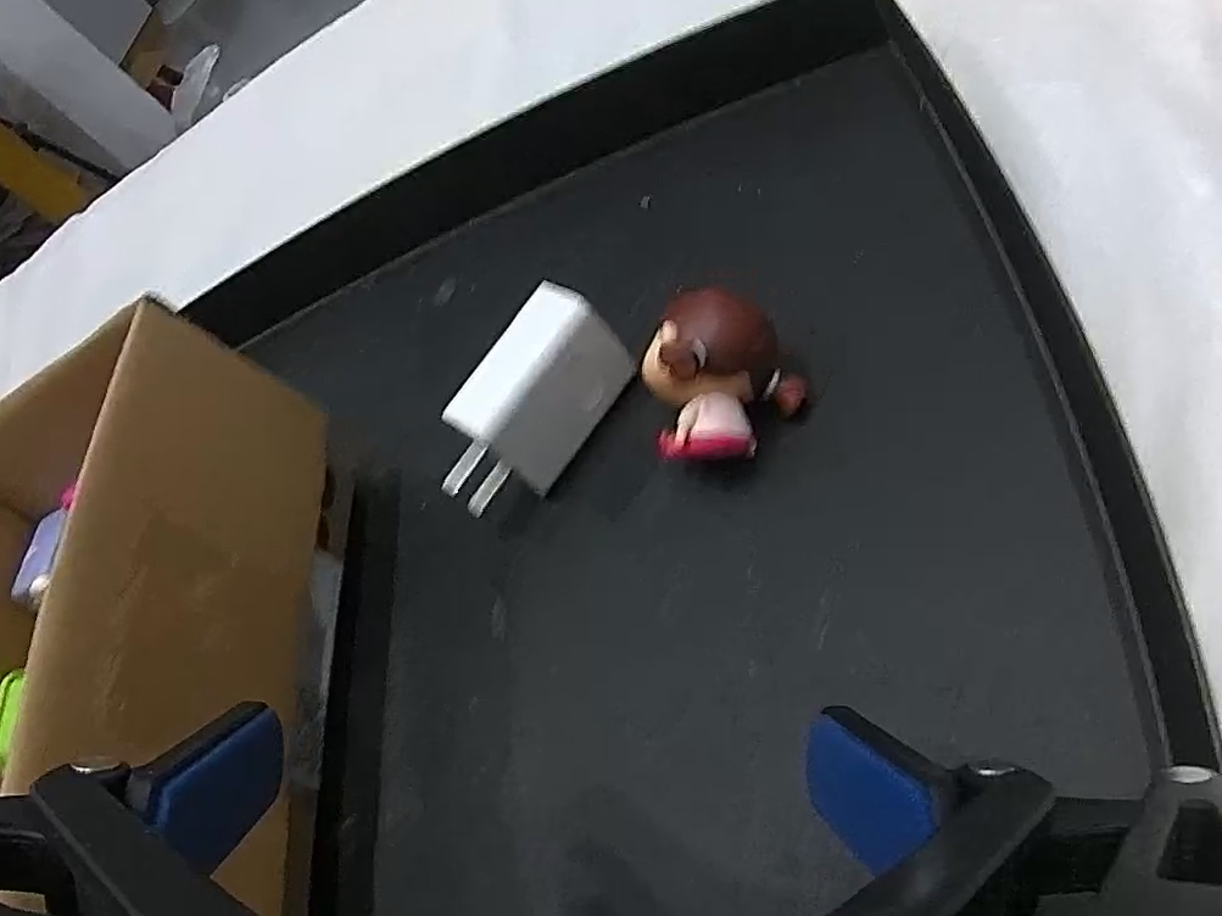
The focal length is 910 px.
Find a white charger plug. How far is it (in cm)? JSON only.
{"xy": [536, 400], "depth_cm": 23.6}
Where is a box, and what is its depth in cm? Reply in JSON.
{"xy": [152, 570], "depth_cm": 20.5}
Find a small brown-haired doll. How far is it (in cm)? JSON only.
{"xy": [719, 387], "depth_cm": 21.5}
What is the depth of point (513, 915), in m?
0.20
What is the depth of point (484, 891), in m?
0.21
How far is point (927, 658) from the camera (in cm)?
18.0
